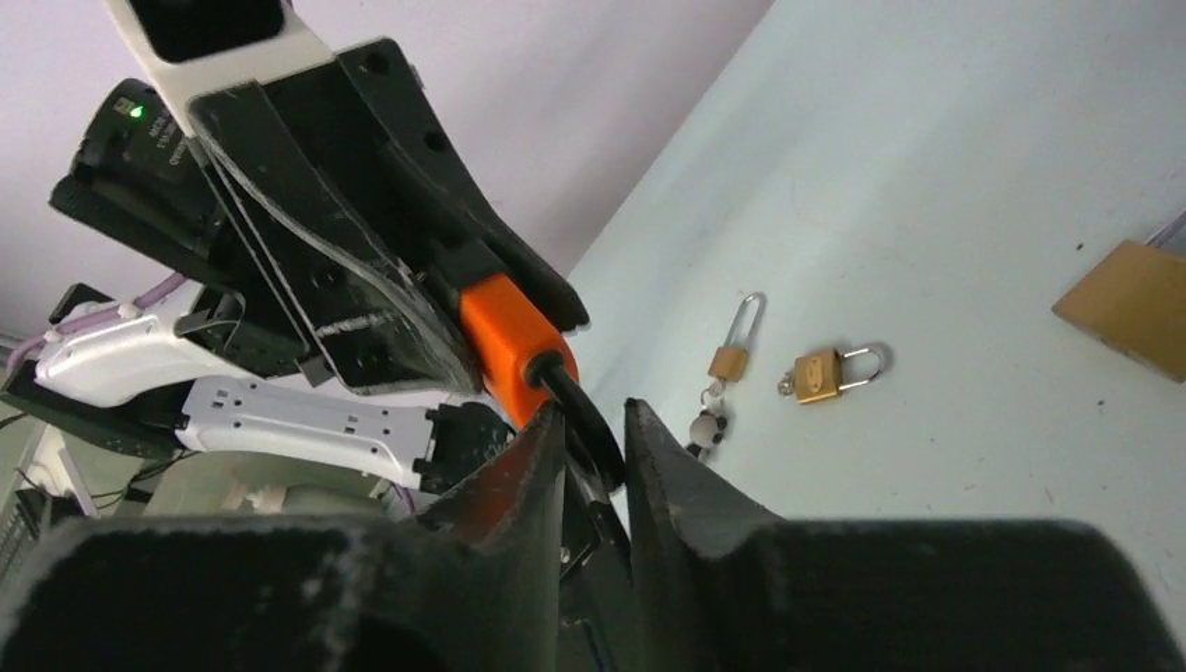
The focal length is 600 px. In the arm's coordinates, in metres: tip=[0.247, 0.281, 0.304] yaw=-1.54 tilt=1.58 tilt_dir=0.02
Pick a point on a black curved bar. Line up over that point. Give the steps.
Black curved bar: at (593, 436)
Going straight down, the gripper lands at: (595, 407)
Gap right in the picture ≈ 0.006 m
Gap up in the picture ≈ -0.013 m
Picture right, in the arm's axes = (cos(yaw), sin(yaw)) = (cos(-1.54), sin(-1.54)) = (0.031, -1.000)
Picture up, in the arm's axes = (-sin(yaw), cos(yaw)) = (1.000, 0.031)
Move = gap right · picture right + gap up · picture up = 0.006 · (0.031, -1.000) + (-0.013) · (1.000, 0.031) = (-0.013, -0.006) m
Goal = tip + move = (0.247, 0.281) + (-0.013, -0.006) = (0.234, 0.275) m
Length of the move = √((-0.013)² + (-0.006)²) = 0.014 m
Lined up before moving (within 0.02 m)? 0.014 < 0.02, so yes
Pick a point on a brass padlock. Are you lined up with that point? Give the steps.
Brass padlock: at (1126, 301)
Going straight down, the gripper lands at: (595, 407)
Gap right in the picture ≈ 0.119 m
Gap up in the picture ≈ 0.128 m
Picture right, in the arm's axes = (cos(yaw), sin(yaw)) = (cos(-1.54), sin(-1.54)) = (0.031, -1.000)
Picture up, in the arm's axes = (-sin(yaw), cos(yaw)) = (1.000, 0.031)
Move = gap right · picture right + gap up · picture up = 0.119 · (0.031, -1.000) + 0.128 · (1.000, 0.031) = (0.132, -0.115) m
Goal = tip + move = (0.247, 0.281) + (0.132, -0.115) = (0.379, 0.166) m
Length of the move = √(0.132² + (-0.115)²) = 0.175 m
Lined up (within 0.02 m)? 0.175 ≥ 0.02, so no
